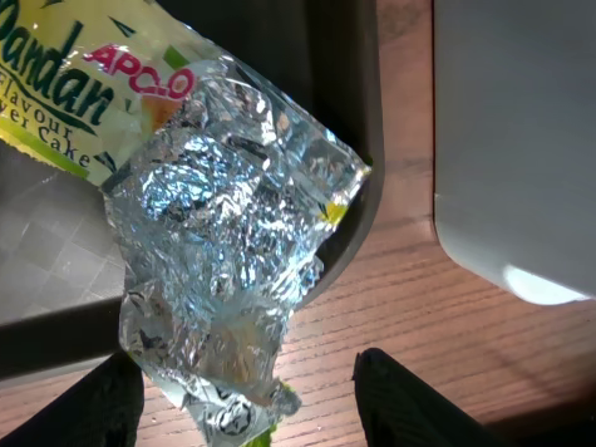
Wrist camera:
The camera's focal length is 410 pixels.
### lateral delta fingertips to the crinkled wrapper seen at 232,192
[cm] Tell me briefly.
Probably 0.2 cm to the left.

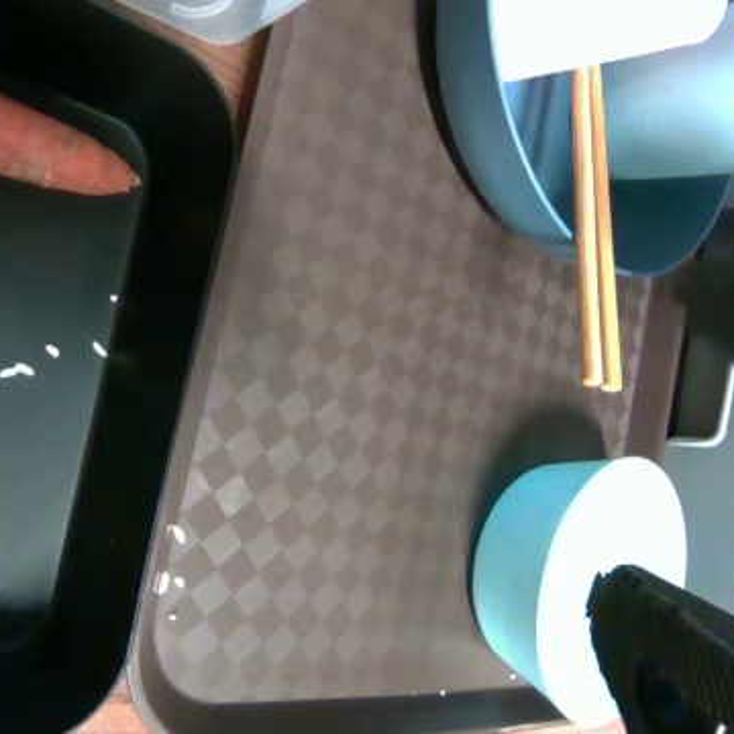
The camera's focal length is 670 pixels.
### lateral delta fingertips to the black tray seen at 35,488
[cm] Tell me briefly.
Probably 7.1 cm to the left.

